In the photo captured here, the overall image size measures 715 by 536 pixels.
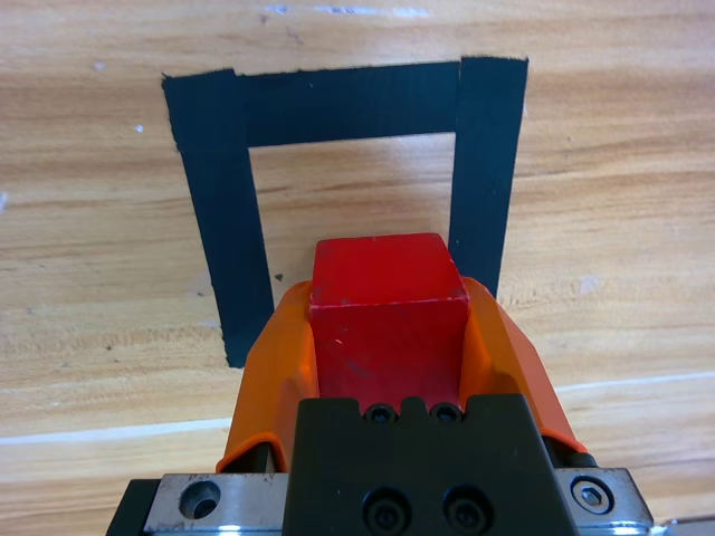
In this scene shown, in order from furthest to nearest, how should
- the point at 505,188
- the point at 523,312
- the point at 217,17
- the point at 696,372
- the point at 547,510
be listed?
1. the point at 696,372
2. the point at 523,312
3. the point at 505,188
4. the point at 217,17
5. the point at 547,510

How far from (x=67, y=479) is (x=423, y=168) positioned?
20.1 centimetres

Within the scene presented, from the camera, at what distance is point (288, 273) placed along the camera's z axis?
15.1cm

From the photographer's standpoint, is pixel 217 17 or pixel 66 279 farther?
pixel 66 279

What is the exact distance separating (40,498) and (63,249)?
0.132 m

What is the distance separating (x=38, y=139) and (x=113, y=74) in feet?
0.098

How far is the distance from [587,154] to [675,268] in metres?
0.064

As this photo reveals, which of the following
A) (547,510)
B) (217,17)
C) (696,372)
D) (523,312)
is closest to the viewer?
(547,510)

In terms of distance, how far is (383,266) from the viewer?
12.5 centimetres

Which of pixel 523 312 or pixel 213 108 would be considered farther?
pixel 523 312

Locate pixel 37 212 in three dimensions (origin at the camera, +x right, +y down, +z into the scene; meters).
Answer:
(-0.098, -0.018, 0.134)

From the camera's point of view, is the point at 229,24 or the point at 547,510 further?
the point at 229,24

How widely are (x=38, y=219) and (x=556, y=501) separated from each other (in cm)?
15.4

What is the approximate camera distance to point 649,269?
0.534 ft

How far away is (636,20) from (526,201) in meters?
0.057

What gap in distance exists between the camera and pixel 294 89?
0.123 meters

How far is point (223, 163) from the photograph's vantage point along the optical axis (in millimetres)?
131

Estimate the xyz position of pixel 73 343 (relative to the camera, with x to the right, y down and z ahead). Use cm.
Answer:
(-10.3, 2.6, 15.8)

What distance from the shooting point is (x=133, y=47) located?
0.115 metres

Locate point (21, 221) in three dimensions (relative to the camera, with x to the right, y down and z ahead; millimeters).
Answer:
(-104, -15, 135)

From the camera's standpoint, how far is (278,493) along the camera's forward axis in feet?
0.243

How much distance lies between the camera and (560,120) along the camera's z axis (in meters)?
0.133

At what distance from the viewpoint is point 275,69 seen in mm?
120
